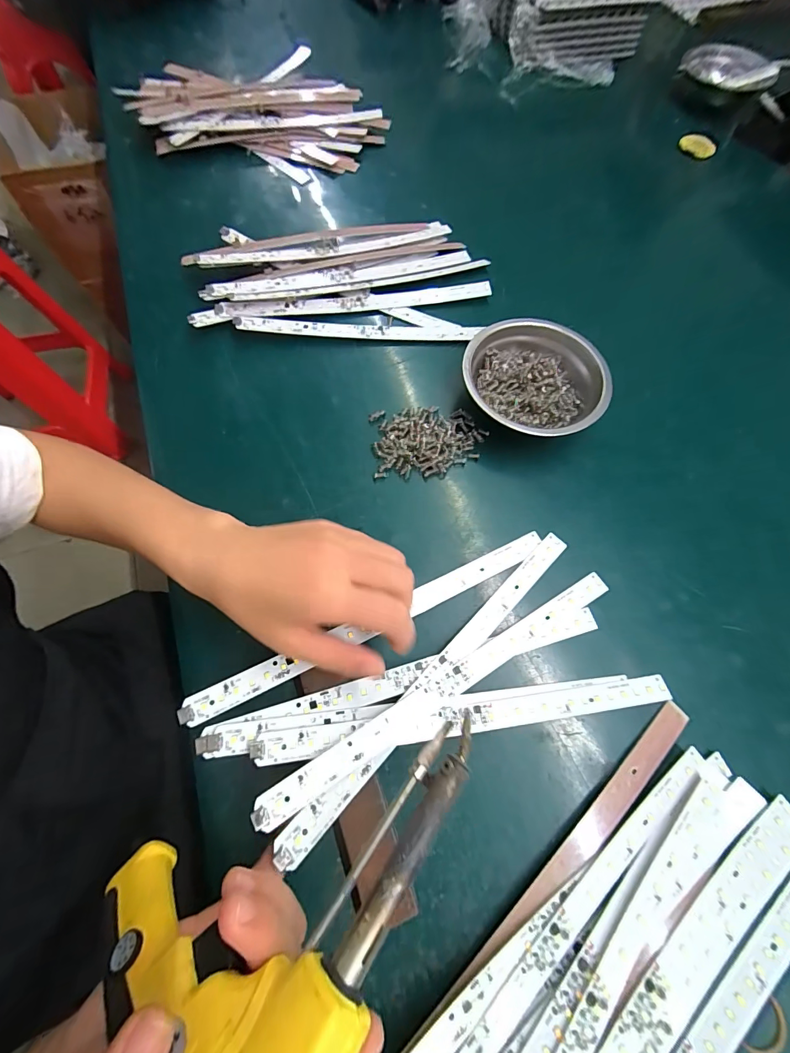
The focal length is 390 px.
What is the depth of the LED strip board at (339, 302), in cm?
41.1
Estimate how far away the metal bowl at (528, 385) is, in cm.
35.7
